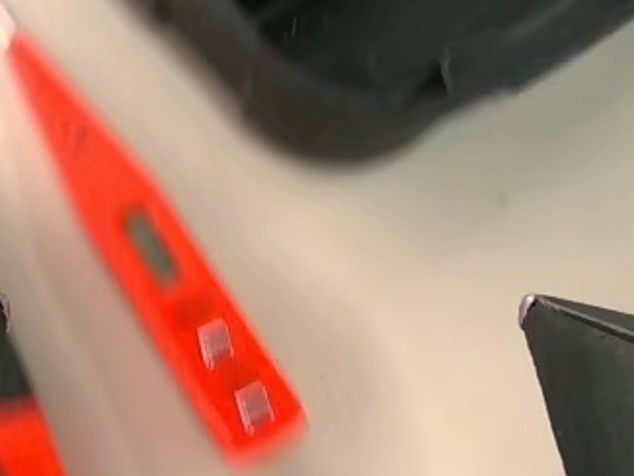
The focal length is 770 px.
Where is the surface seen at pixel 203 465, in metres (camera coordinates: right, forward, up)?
(-0.022, 0.147, -0.045)

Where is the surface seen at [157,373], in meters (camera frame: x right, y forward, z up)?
(-0.032, 0.151, -0.027)

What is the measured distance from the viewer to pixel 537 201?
0.630 ft

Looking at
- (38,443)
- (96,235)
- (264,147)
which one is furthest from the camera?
(264,147)

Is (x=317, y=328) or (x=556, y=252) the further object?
(x=556, y=252)

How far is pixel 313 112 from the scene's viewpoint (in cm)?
15.1

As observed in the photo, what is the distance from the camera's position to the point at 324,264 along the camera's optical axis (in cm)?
17.0

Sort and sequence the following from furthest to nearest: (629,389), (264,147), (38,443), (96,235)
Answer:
(264,147) > (96,235) > (38,443) > (629,389)

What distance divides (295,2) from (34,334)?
0.095 m

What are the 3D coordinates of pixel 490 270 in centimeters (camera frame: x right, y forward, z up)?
(3.8, 18.1, -0.8)

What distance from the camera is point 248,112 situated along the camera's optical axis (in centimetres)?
17.3

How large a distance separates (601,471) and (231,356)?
0.241ft

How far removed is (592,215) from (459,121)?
39 mm

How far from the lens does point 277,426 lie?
0.466ft

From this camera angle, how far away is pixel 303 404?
0.157 metres

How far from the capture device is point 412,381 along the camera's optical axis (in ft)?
0.545

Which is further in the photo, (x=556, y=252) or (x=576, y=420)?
(x=556, y=252)

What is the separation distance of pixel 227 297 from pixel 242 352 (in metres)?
0.011

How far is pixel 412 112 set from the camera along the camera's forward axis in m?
0.156

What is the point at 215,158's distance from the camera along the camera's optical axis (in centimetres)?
17.1

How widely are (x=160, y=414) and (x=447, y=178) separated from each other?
8.6 centimetres

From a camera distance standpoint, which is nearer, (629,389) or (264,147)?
(629,389)

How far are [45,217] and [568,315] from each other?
10.5cm
